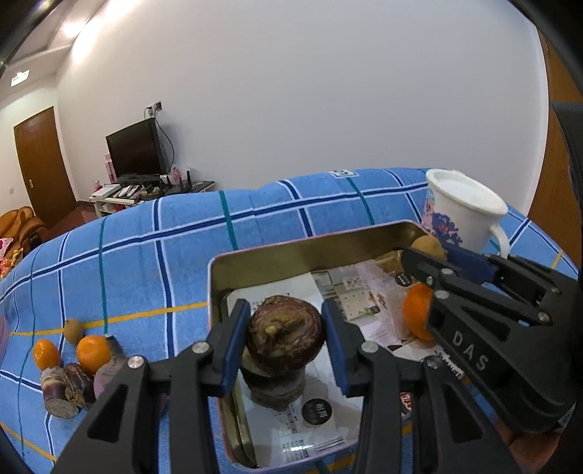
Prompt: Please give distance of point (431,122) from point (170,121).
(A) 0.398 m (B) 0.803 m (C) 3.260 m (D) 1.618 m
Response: D

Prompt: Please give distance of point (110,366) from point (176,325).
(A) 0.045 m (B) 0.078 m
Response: B

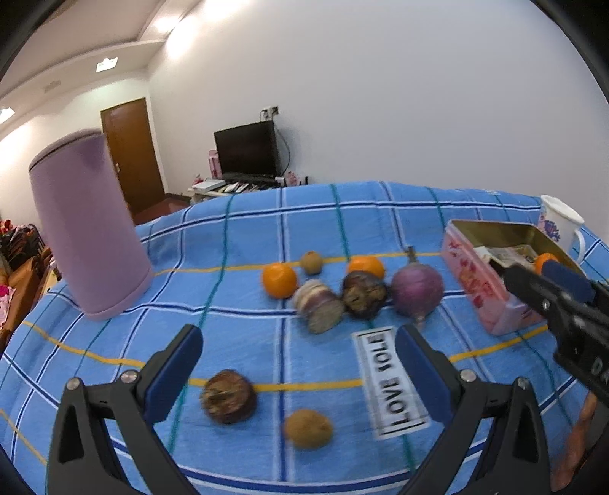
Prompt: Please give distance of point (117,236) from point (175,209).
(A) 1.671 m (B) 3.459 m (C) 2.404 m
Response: B

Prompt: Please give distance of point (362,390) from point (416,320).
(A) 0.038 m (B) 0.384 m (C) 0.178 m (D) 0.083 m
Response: D

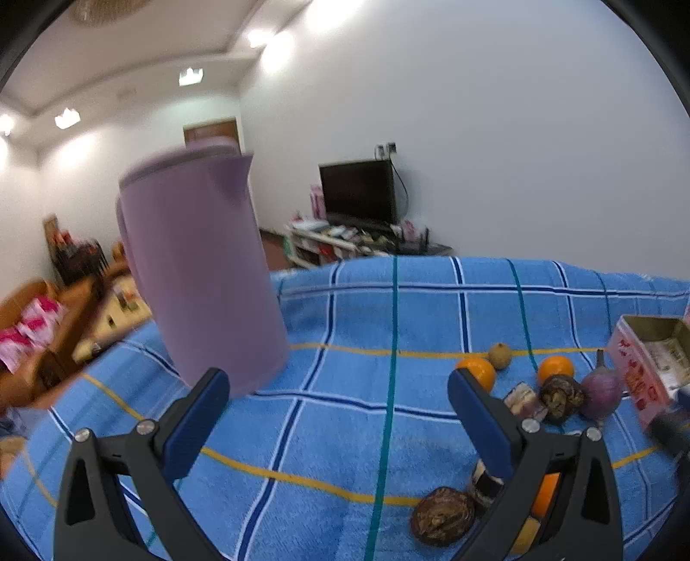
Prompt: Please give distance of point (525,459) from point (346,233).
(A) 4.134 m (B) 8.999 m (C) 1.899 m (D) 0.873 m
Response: C

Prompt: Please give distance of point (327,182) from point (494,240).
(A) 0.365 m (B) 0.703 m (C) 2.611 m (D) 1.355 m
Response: D

